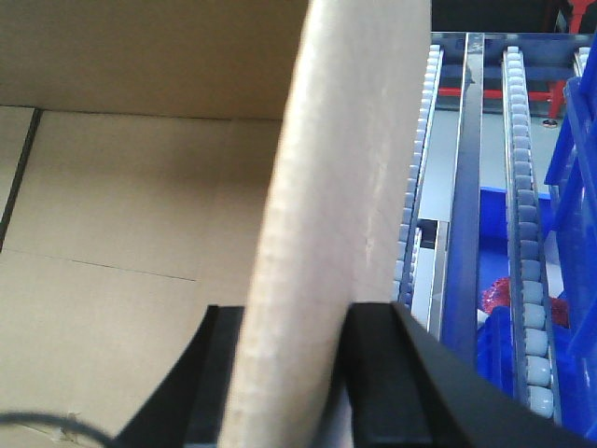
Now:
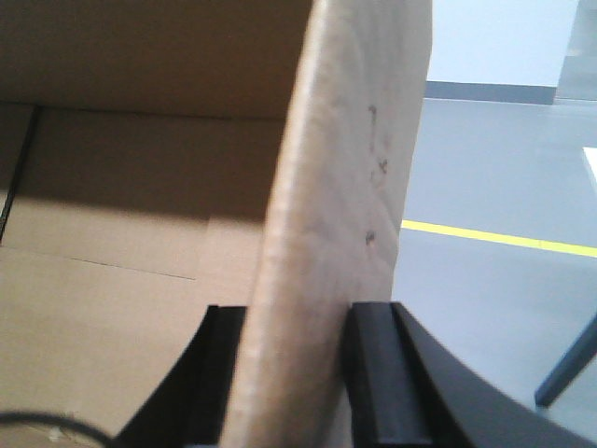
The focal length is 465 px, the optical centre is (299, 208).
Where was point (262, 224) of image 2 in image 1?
[261, 226]
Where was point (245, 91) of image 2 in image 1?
[245, 94]
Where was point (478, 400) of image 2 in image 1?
on the gripper
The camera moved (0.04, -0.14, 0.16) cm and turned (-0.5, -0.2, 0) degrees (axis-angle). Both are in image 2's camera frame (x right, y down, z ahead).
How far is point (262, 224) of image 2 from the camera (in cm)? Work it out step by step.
Match in image 1: (261, 226)
Lens distortion: small
Corrected for the turn = (261, 226) rotated by (0.5, 0.2, 0) degrees = (263, 222)
Shift in y = 222 − 224 = -2 px, too small to triangulate
Depth ≈ 33.9 cm
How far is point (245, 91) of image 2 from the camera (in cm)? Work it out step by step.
Match in image 1: (245, 94)
Lens distortion: small
Corrected for the turn = (245, 94) rotated by (0.5, 0.2, 0) degrees = (247, 90)
Shift in x = 247 − 245 = 2 px, too small to triangulate
Depth ≈ 31.1 cm
